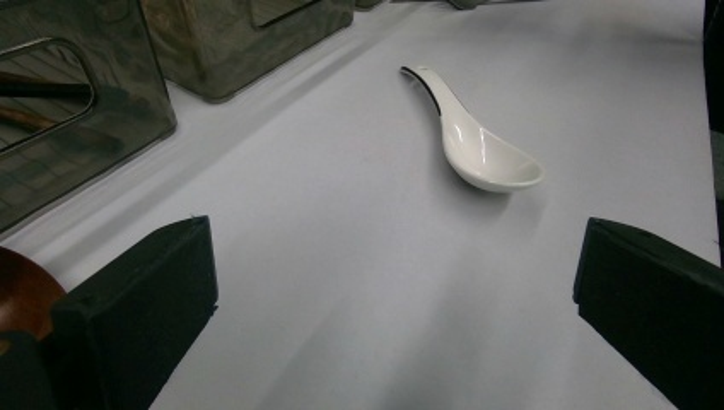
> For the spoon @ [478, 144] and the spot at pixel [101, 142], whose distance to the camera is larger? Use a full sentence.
Checking the spoon @ [478, 144] against the spot at pixel [101, 142], the farther from the camera turns out to be the spoon @ [478, 144].
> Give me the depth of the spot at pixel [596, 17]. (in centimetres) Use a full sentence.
The image puts the spot at pixel [596, 17] at a depth of 35.7 cm.
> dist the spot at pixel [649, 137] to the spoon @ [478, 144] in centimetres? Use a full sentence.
The segment joining the spot at pixel [649, 137] and the spoon @ [478, 144] has a length of 13.1 cm.
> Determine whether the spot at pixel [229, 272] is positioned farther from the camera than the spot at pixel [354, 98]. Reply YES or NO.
NO.
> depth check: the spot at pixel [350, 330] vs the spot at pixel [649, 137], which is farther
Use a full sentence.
Comparing the spot at pixel [649, 137] and the spot at pixel [350, 330], the more distant object is the spot at pixel [649, 137].
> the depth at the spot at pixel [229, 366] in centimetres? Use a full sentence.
In camera coordinates, the spot at pixel [229, 366] has a depth of 12.7 cm.
